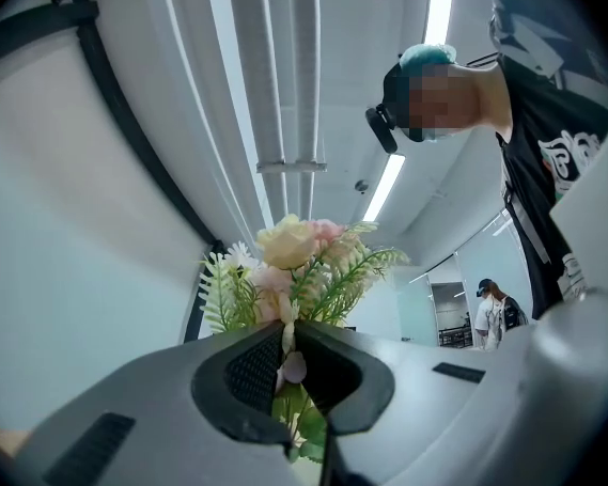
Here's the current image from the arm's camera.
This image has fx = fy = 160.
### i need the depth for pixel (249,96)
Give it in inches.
22.3 inches.

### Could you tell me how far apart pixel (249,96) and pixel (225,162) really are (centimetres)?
~44.8 centimetres

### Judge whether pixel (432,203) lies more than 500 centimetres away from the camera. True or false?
False.

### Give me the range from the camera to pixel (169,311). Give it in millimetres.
Somewhere near 793 millimetres.

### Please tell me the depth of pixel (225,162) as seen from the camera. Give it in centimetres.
89.6 centimetres.

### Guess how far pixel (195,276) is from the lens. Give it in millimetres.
Its depth is about 1090 millimetres.

